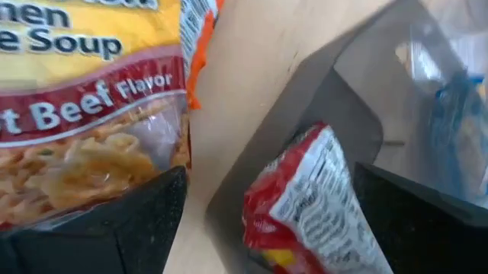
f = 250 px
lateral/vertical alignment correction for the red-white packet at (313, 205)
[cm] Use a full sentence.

The end effector points straight at the red-white packet at (313, 205) after shifting 2.4 centimeters to the right and 2.2 centimeters down.

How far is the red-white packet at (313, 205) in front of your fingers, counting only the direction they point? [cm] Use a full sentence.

To be level with the red-white packet at (313, 205), the gripper must still advance 0.9 centimeters.

